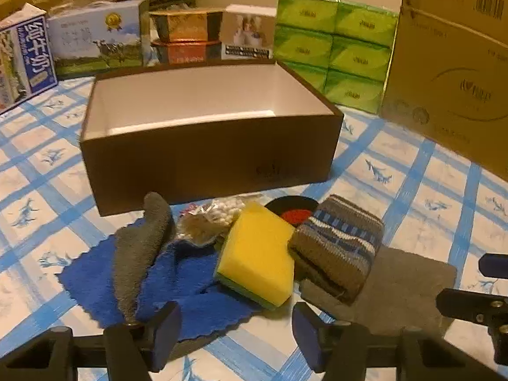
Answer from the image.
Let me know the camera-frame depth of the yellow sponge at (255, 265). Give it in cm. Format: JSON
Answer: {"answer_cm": 29.7}
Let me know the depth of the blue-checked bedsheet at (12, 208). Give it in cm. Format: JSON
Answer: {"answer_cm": 42.5}
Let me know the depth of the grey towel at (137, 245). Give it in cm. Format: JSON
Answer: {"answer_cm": 35.9}
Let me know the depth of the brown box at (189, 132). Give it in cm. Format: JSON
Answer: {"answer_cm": 37.0}
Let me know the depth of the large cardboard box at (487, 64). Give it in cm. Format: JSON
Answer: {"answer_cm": 43.6}
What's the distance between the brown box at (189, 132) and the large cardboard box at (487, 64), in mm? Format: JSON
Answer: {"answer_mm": 581}
